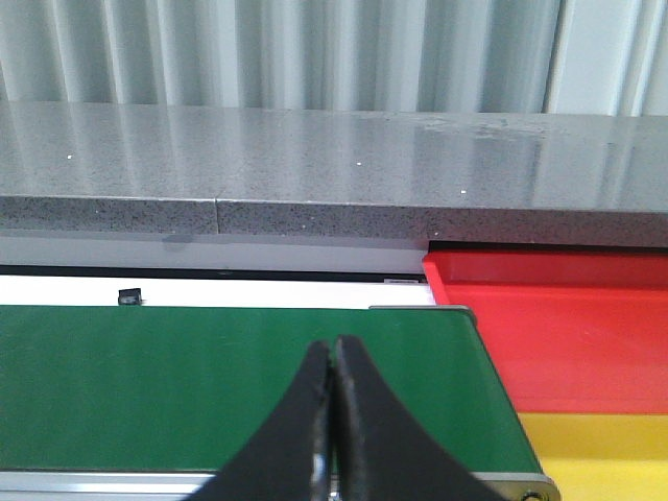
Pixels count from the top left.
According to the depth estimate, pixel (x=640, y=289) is 546 mm from the camera.
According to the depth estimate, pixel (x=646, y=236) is 517 mm from the camera.
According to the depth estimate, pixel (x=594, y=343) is 456 mm from the camera.
